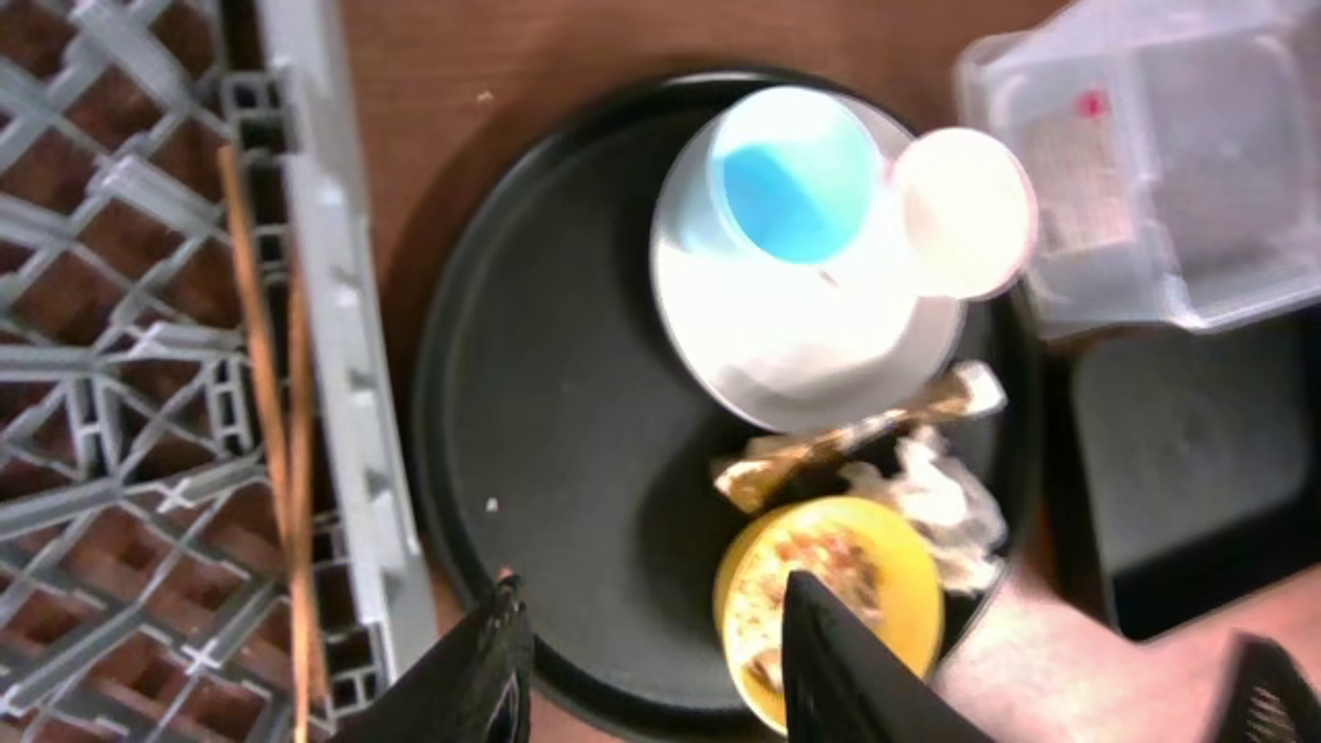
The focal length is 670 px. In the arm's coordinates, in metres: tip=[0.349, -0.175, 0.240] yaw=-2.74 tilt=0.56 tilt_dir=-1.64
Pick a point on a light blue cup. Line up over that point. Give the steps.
Light blue cup: at (777, 166)
Going straight down, the gripper lands at: (520, 457)
Offset right in the picture ≈ 0.119 m
Offset up in the picture ≈ 0.147 m
Picture right, in the arm's axes = (cos(yaw), sin(yaw)) = (cos(-2.74), sin(-2.74)) = (-0.920, -0.391)
Picture up, in the arm's axes = (-sin(yaw), cos(yaw)) = (0.391, -0.920)
Move = offset right × picture right + offset up × picture up = 0.119 × (-0.920, -0.391) + 0.147 × (0.391, -0.920) = (-0.052, -0.182) m
Target = tip + move = (0.349, -0.175) + (-0.052, -0.182) = (0.297, -0.357) m
Length of the move = √((-0.052)² + (-0.182)²) = 0.189 m
Lined up before moving (within 0.02 m)? 0.189 ≥ 0.02, so no
